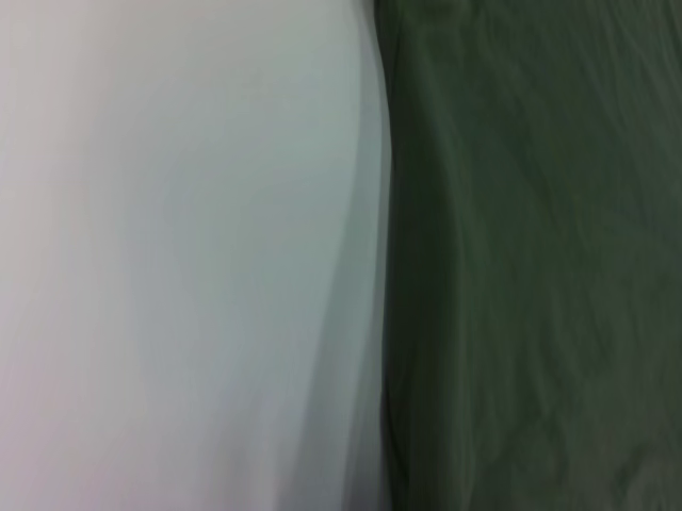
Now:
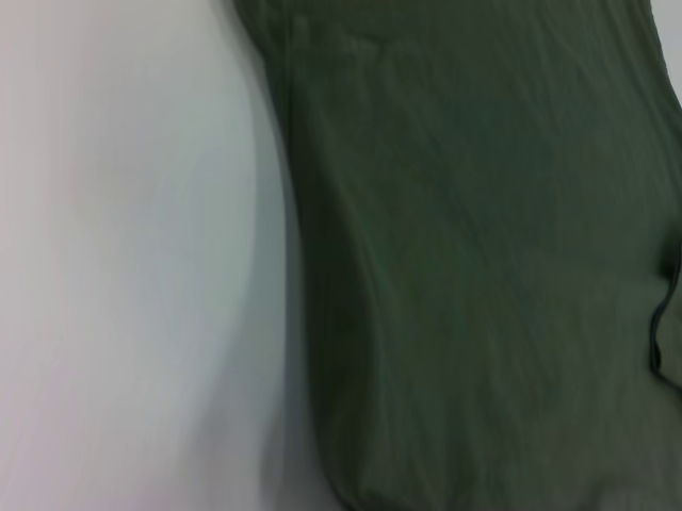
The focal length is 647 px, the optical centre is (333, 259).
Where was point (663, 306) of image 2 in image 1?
out of view
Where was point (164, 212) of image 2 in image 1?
[285, 123]
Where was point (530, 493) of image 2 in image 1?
[581, 445]
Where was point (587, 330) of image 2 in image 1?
[639, 306]
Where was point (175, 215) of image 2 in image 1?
[294, 128]
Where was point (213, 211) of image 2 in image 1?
[325, 131]
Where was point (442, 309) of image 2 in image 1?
[515, 259]
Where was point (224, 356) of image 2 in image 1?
[329, 263]
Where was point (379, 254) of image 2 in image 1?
[465, 197]
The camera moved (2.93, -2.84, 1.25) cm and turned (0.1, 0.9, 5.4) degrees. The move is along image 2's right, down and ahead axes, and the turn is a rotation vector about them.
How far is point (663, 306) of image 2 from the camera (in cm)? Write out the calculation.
In image 1: out of view, so can't triangulate
Depth by eye ≈ 43.9 cm
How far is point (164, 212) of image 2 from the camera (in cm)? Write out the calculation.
In image 1: (285, 123)
Lens distortion: small
Without the rotation = (285, 123) rotated by (-0.1, -0.9, -5.4) degrees = (262, 130)
Shift in x = 262 - 164 = 98 px
Pixels from centre = 262 - 333 = -71 px
Depth = (focal length · move right - pixels from centre · move ahead) / shift = (647 · 2.93 - (-71) · 1.25) / 98 = (1895.71 - (-88.75)) / 98 = 1984.46 / 98 = 20.2 cm
